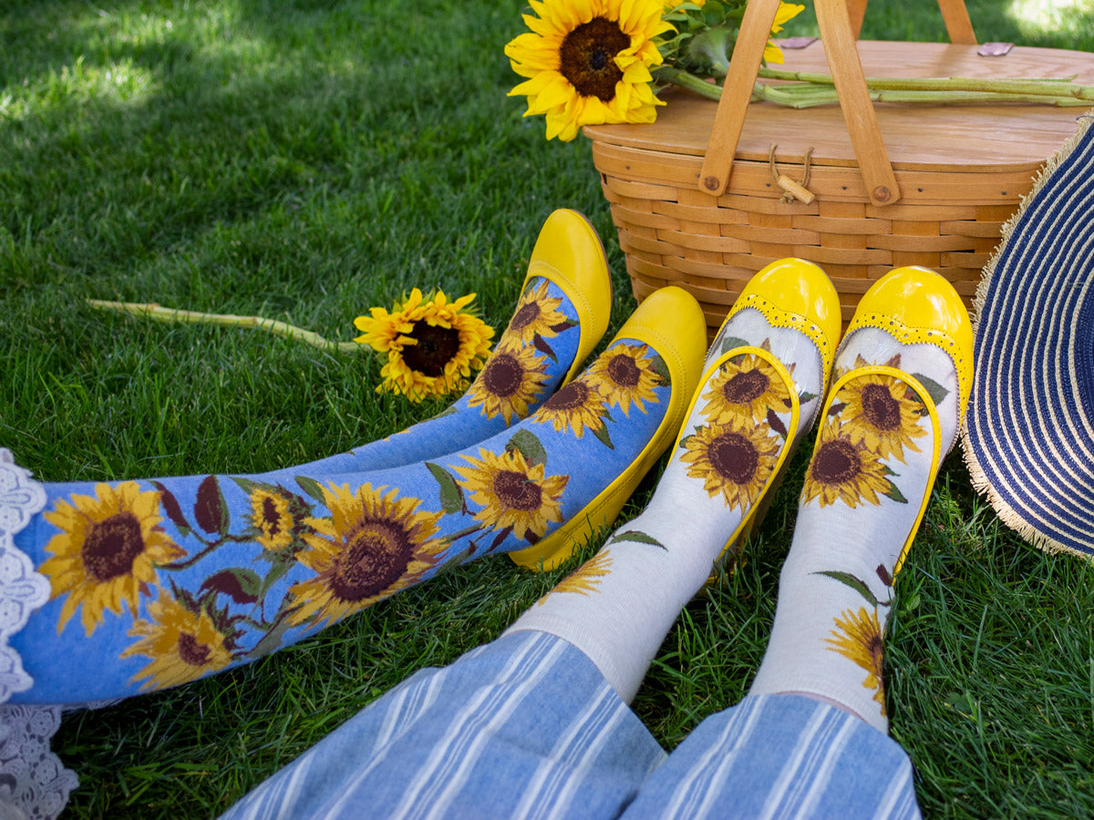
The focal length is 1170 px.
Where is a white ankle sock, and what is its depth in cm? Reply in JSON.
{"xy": [858, 524], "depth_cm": 67.1}
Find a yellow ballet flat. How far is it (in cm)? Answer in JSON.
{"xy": [788, 310], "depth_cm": 77.3}
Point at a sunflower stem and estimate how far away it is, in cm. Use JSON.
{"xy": [226, 321], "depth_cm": 94.5}
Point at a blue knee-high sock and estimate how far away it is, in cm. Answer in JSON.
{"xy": [322, 531], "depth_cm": 62.1}
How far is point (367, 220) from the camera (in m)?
1.118
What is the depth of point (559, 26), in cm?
78.5
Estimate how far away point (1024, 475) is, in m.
0.716
